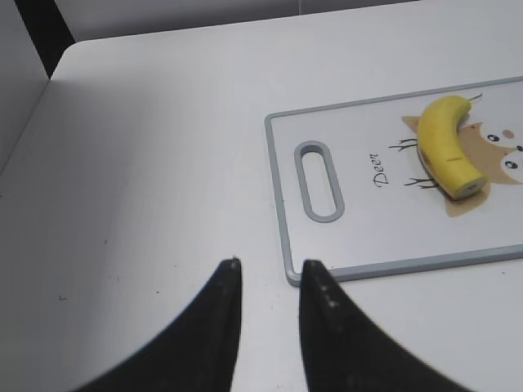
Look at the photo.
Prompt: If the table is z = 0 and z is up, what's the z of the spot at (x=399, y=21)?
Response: 0.0 cm

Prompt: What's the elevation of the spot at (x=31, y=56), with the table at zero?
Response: 4.5 cm

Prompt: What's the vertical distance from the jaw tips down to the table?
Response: 21.9 cm

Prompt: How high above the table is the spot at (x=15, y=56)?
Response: 6.6 cm

